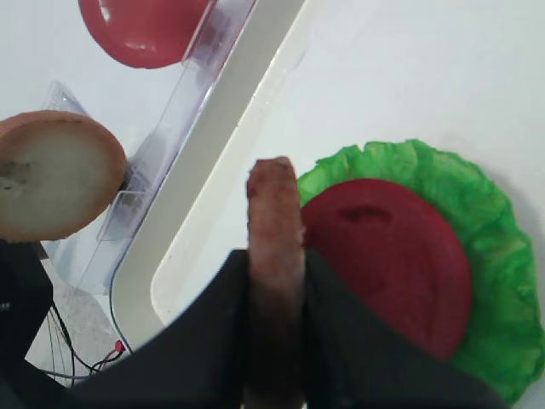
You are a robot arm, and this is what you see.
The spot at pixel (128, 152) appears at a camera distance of 31.3 cm.
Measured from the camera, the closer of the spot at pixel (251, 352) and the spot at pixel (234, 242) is the spot at pixel (251, 352).
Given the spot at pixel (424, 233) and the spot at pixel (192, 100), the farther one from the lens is the spot at pixel (192, 100).
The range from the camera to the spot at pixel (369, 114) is 20.3 cm.
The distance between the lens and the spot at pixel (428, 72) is 18.9 cm.
